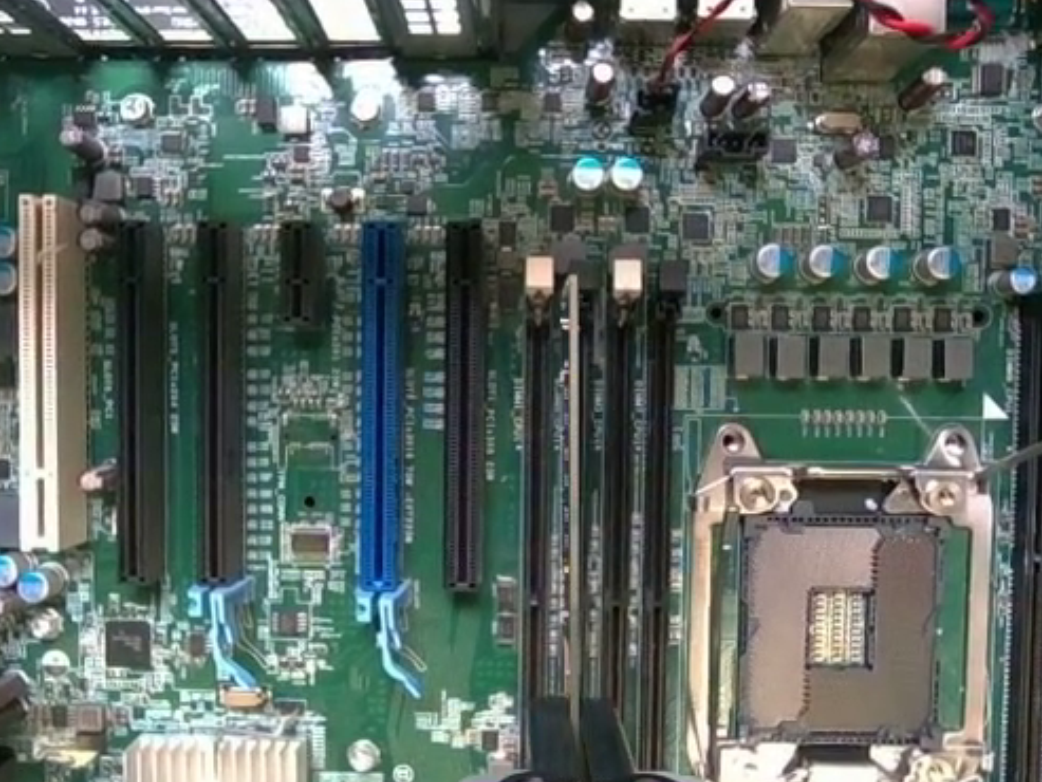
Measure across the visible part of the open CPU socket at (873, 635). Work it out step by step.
True span ≈ 7.6 cm
Edge pixels: (689, 634), (987, 637)
Apparent span = sqrt((987 - 689)^2 + (637 - 634)^2) = 298 px
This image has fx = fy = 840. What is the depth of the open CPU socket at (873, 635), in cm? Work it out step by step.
Distance = focal length * true span / apparent span = 840 * 7.6 / 298 = 21.4 cm
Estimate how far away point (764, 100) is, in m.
0.198
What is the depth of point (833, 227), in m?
0.209
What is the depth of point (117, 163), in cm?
21.1
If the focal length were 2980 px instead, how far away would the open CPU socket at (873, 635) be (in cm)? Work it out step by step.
Distance = focal length * true span / apparent span = 2980 * 7.6 / 298 = 76.0 cm
